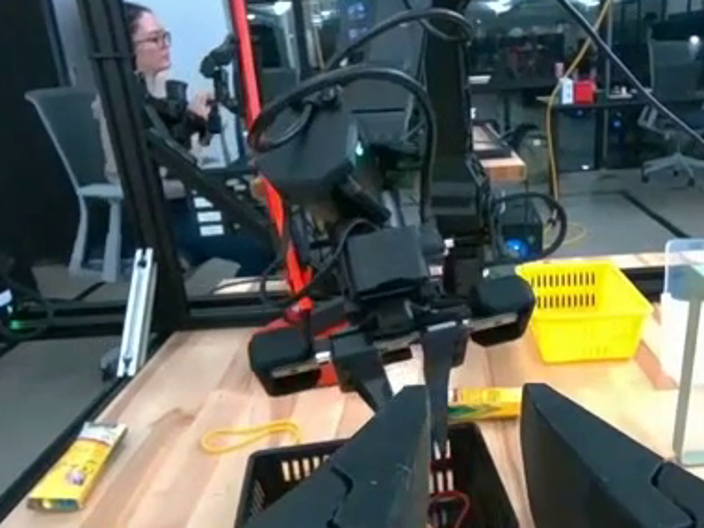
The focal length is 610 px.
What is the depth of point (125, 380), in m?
0.632
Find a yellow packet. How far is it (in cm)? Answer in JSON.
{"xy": [64, 489], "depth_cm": 44.0}
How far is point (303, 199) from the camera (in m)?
0.372
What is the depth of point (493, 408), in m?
0.513
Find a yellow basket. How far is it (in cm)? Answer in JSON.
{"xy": [584, 339], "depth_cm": 58.9}
